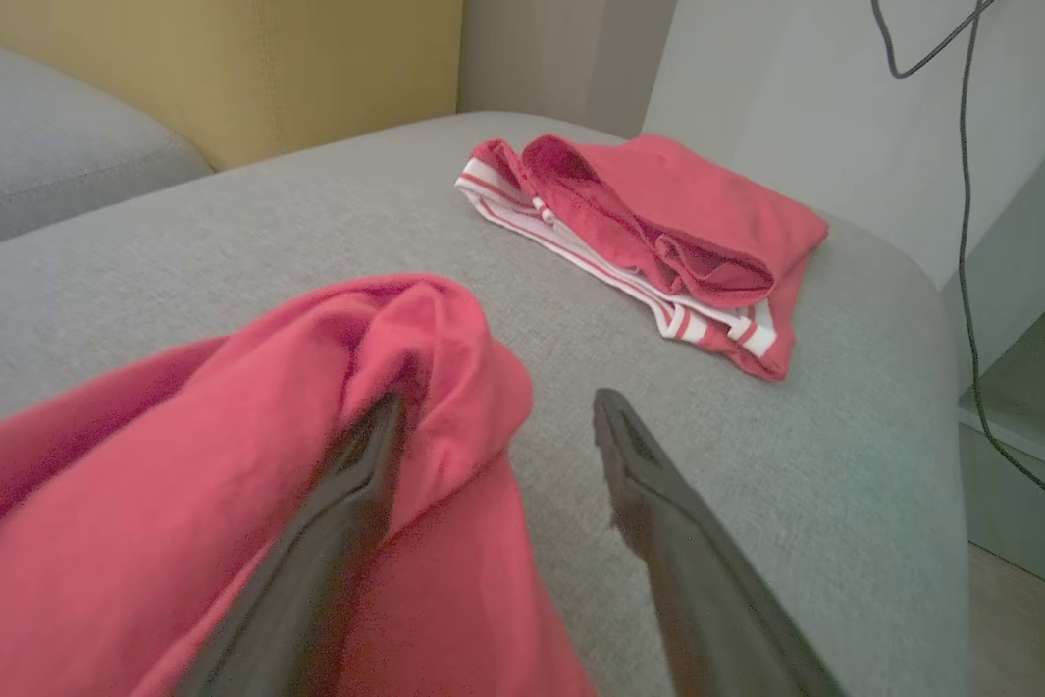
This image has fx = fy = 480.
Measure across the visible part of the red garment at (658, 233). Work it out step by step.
Actual size ≈ 20.0 cm
Edges: (479, 145), (795, 301)
Size in the image = √((795 - 479)² + (301 - 145)²) = 352 px
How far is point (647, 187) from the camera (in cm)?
26.9
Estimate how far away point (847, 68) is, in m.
0.600
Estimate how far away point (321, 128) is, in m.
0.496
